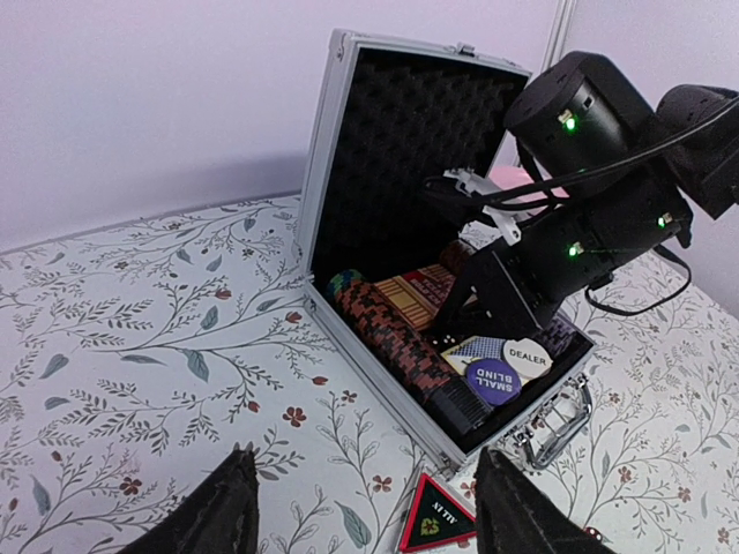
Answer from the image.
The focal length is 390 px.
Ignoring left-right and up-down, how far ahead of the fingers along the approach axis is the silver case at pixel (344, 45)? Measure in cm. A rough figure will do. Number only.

20

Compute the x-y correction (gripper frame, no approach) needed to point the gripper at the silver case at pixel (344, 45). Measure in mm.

15 to the left, 121 up

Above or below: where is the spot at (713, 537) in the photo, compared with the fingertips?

below

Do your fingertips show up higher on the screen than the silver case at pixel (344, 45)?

no

